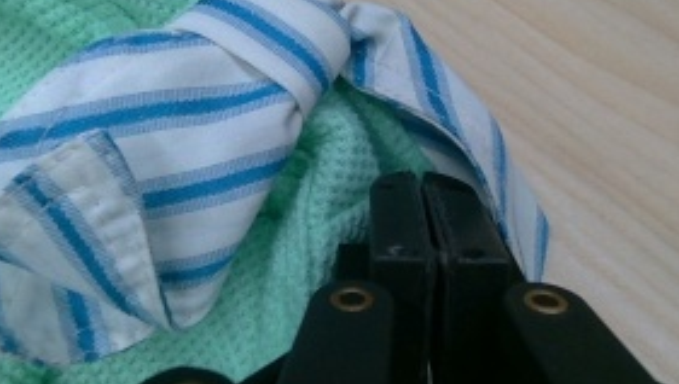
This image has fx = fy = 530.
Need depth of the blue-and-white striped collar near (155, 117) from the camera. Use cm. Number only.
8.8

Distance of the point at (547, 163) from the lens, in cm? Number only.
12.6

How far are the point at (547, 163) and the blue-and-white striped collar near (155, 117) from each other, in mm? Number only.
90

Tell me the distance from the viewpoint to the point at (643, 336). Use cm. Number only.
11.2

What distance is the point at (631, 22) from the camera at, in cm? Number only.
14.4

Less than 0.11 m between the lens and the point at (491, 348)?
yep

